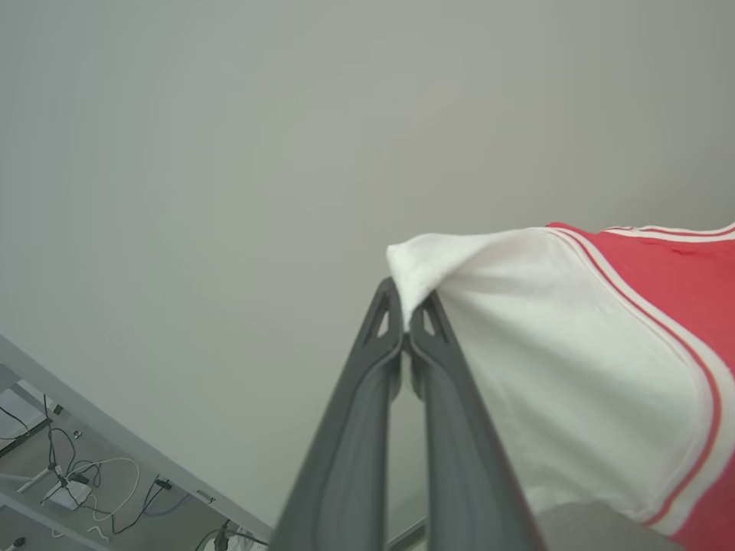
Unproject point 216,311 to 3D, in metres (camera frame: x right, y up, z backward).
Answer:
(-0.175, -0.041, -0.445)

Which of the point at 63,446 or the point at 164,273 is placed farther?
the point at 63,446

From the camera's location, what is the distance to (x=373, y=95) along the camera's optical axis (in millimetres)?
392

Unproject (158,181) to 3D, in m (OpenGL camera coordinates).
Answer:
(-0.208, 0.094, -0.379)

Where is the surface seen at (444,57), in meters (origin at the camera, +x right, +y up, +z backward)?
(0.084, 0.239, -0.393)

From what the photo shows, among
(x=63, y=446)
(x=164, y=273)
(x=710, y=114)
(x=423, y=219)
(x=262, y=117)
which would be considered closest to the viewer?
(x=262, y=117)

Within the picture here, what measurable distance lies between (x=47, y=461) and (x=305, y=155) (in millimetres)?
2386

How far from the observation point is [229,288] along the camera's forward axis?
1.438 feet

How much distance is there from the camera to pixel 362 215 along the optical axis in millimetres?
441

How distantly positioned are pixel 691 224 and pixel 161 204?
2.527ft

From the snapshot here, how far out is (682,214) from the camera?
562 mm

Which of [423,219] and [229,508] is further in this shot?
[229,508]

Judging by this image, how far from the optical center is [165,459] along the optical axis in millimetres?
509

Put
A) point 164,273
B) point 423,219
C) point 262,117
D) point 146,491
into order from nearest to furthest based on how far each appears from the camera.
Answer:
1. point 262,117
2. point 164,273
3. point 423,219
4. point 146,491

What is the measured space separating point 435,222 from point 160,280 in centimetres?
32.2

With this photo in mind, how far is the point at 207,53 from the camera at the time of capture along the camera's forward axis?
0.34 meters

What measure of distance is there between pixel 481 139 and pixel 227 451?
1.744 ft

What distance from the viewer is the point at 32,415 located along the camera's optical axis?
2025 mm

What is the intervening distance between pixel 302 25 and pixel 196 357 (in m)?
0.38

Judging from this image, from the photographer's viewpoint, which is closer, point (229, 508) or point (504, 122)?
point (504, 122)

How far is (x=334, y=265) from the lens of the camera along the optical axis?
45.8 cm

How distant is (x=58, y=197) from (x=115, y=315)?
0.439 ft

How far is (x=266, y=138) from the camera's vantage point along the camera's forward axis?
385 mm
